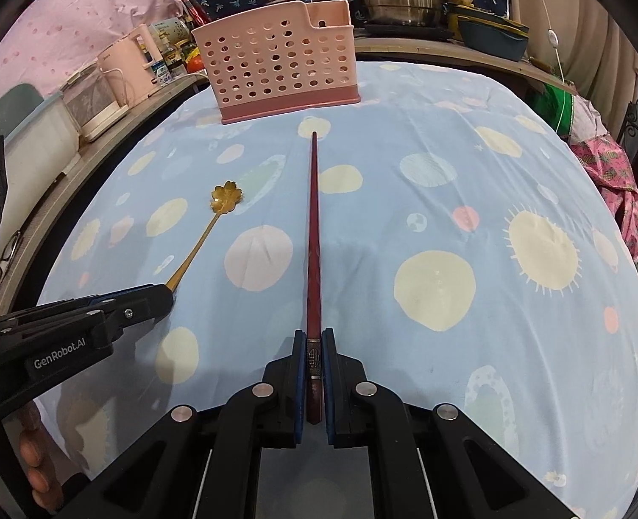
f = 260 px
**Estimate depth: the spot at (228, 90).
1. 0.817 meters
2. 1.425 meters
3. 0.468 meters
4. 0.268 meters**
4.

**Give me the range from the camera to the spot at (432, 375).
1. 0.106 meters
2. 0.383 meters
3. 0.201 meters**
1.

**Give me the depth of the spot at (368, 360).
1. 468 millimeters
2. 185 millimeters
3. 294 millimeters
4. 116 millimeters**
4.

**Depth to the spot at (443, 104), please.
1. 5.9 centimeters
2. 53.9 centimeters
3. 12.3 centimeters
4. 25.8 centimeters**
4.

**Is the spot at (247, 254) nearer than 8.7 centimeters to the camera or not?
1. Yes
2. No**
2.

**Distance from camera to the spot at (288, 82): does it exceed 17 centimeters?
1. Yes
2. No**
1.

